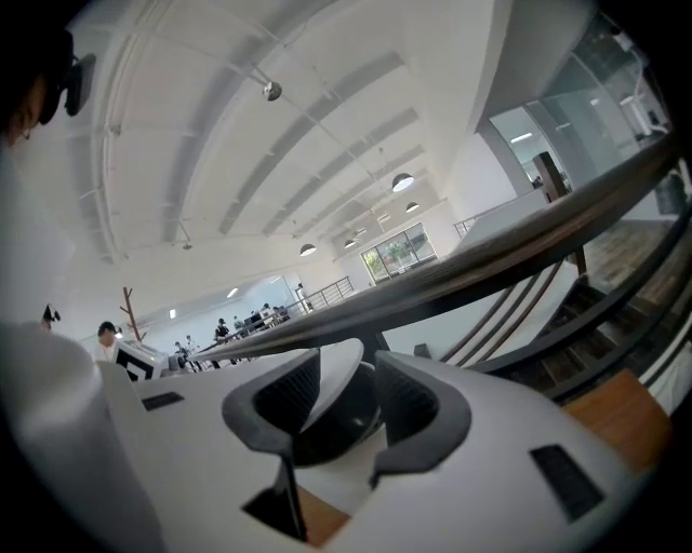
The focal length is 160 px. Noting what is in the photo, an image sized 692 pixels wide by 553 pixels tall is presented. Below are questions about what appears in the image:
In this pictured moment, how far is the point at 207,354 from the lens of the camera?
0.94 metres

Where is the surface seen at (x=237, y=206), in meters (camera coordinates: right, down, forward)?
(-2.749, -1.628, 3.489)

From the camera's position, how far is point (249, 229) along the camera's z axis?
15.520 ft

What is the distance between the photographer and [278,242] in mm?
5581

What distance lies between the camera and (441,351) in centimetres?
169.3

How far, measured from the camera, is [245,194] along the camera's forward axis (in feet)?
10.74

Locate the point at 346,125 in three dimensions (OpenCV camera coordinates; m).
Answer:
(-0.010, -3.004, 2.696)

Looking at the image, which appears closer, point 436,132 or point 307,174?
point 436,132

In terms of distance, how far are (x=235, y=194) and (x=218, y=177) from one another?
0.73 meters

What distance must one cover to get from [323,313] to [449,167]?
5.03 m

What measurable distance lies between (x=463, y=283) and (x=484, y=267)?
0.128 ft

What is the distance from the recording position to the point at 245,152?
231.3 centimetres

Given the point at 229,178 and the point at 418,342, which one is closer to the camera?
the point at 418,342

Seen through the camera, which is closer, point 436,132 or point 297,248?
point 436,132

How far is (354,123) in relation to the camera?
8.855 ft

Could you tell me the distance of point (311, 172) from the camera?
3791 millimetres

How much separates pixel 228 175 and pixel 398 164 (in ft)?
15.05
